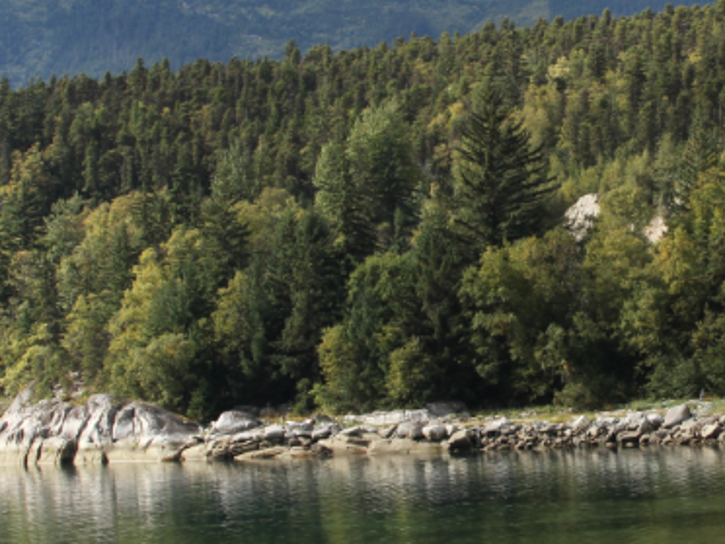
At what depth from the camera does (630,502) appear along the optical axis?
5101cm

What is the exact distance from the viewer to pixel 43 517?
65.2 meters

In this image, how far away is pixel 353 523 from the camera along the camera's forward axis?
5282cm

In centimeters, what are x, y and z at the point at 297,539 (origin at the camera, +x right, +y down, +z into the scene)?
(-234, 1038, 4938)

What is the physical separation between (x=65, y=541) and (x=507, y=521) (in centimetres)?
1871

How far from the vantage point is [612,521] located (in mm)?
45455

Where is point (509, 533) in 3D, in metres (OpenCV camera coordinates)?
(5.46, 9.62, 45.21)

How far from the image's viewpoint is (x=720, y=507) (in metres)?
46.3

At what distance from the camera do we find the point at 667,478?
194ft

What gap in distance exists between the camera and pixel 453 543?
44108 mm

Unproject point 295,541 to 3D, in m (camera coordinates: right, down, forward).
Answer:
(-2.38, 10.33, 48.81)

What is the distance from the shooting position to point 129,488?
8016 cm

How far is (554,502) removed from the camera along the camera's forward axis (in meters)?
54.0
